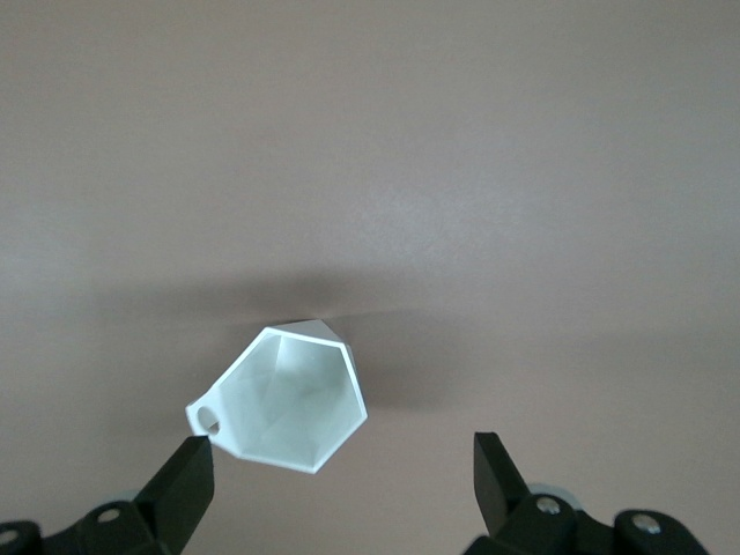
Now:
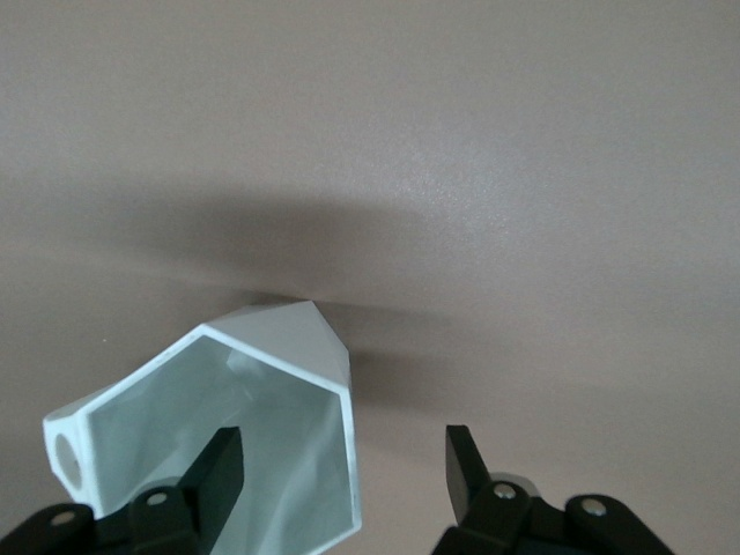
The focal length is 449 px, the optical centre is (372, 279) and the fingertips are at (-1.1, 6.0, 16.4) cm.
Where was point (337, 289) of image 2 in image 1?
[335, 308]
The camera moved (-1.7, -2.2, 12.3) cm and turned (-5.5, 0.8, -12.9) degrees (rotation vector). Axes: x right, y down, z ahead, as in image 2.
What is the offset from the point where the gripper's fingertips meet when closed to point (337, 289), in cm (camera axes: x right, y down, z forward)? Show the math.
Match in image 1: (335, 308)
Lens distortion: small
With the camera's turn undone = (335, 308) rotated by (5.5, -0.8, 12.9) degrees = (328, 256)
Disparity in y = 256 - 289 = -33 px
Pixels from centre = 256 - 279 = -23 px
Depth = (focal length × move down - pixels from centre × move ahead) / disparity = (449 × (-2.2) - (-23) × 12.3) / (-33) = (-987.8 - (-282.9)) / (-33) = -704.9 / (-33) = 21.4 cm
Right of the camera = (x - centre x) × depth / focal length = (337 - 372) × 21.4 / 449 = -1.7 cm
Down from the camera = (y - centre y) × depth / focal length = (289 - 279) × 21.4 / 449 = 0.5 cm
Offset = (right, down, depth) - fingertips = (-1.7, 0.5, 21.4) - (-1.1, 6.0, 16.4) = (-0.6, -5.5, 5.0) cm
Would the fingertips close on that exact spot? no
